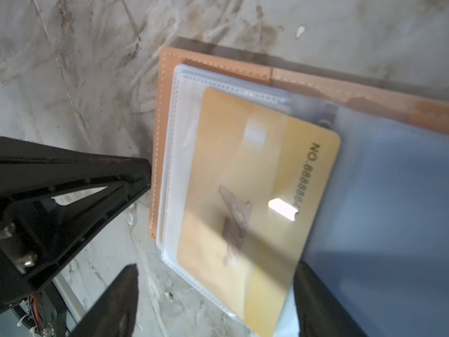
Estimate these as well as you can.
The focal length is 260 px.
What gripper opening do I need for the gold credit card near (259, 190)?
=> 0.057 m
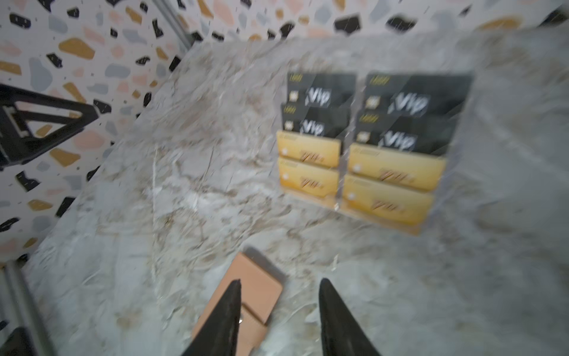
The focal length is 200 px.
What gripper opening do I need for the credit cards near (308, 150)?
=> 0.033 m
